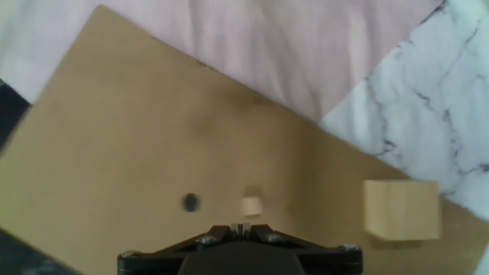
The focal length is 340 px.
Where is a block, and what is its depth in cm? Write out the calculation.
Position in the image: (403, 215)
Edges: (403, 180), (403, 240)
Span in the image = 240 - 180 = 60 px
Real span ~ 6.2 cm
Distance from the camera = focal length * real span / span in the image = 340 * 6.2 / 60 = 35.1 cm
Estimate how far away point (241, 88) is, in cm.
43.2
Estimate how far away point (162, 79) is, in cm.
43.0
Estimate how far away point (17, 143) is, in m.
0.419
